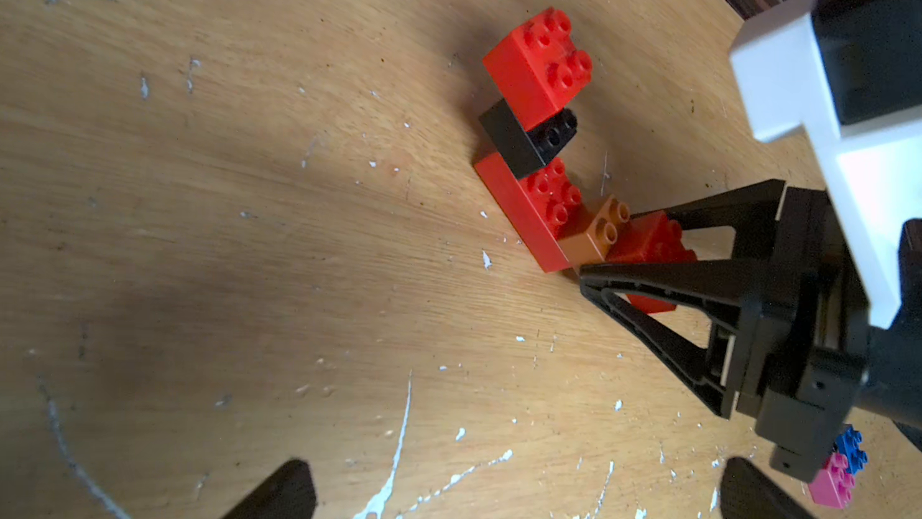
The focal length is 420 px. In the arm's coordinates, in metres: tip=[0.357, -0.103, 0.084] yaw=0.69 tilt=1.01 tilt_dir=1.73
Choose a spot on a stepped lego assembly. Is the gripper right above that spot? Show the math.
Stepped lego assembly: pixel (549, 147)
Spot straight below the gripper: (375, 451)
Error right in the image ≈ 0.046 m
Error up in the image ≈ 0.112 m
Image right, in the arm's axes = (cos(yaw), sin(yaw)) = (cos(0.69), sin(0.69)) = (0.771, 0.637)
Image up, in the arm's axes = (-sin(yaw), cos(yaw)) = (-0.637, 0.771)
Move = error right × image right + error up × image up = 0.046 × (0.771, 0.637) + 0.112 × (-0.637, 0.771) = (-0.036, 0.116) m
Target = tip + move = (0.357, -0.103) + (-0.036, 0.116) = (0.321, 0.013) m
Distance to move = √((-0.036)² + 0.116²) = 0.121 m
Lined up (within 0.02 m)? 0.121 ≥ 0.02, so no
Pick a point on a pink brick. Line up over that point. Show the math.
Pink brick: pixel (832, 484)
Spot straight below the gripper: (375, 451)
Error right in the image ≈ 0.364 m
Error up in the image ≈ -0.043 m
Image right, in the arm's axes = (cos(yaw), sin(yaw)) = (cos(0.69), sin(0.69)) = (0.771, 0.637)
Image up, in the arm's axes = (-sin(yaw), cos(yaw)) = (-0.637, 0.771)
Move = error right × image right + error up × image up = 0.364 × (0.771, 0.637) + (-0.043) × (-0.637, 0.771) = (0.308, 0.199) m
Target = tip + move = (0.357, -0.103) + (0.308, 0.199) = (0.665, 0.096) m
Distance to move = √(0.308² + 0.199²) = 0.367 m
Lined up before the move (within 0.02 m)? 0.367 ≥ 0.02, so no
